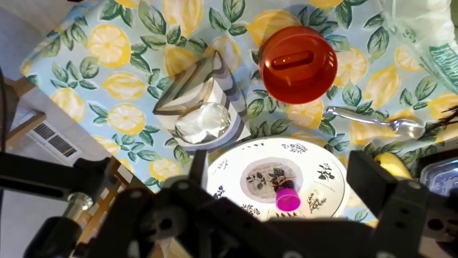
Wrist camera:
[INFO] nearest pick (the red lid, the patterned plate): The red lid
[INFO] the red lid - width: 4.8 inches
[INFO] the metal utensil depth (from camera): 21.2 inches
